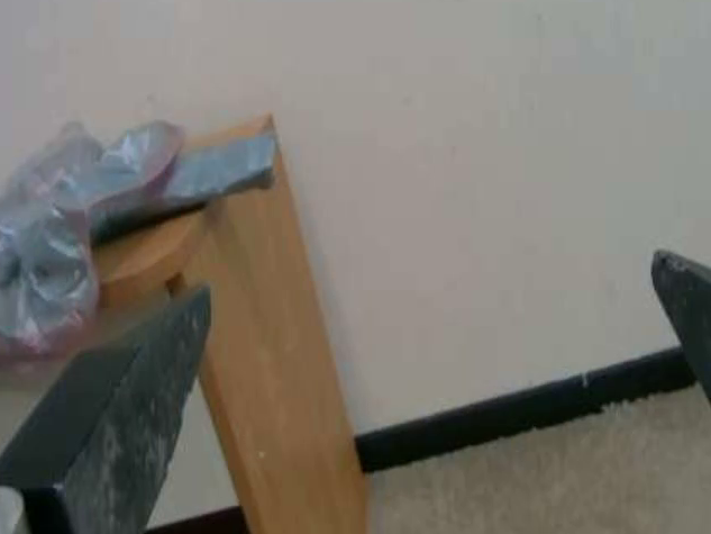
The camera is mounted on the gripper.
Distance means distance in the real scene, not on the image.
The distance from point (517,191) to point (430,345) is twenty-one centimetres.
The camera sees point (430,345) at a depth of eighty centimetres.
The segment joining point (39,490) and point (161,210) has a length of thirty-eight centimetres.
As far as I can tell, point (20,532) is seven centimetres from the camera.
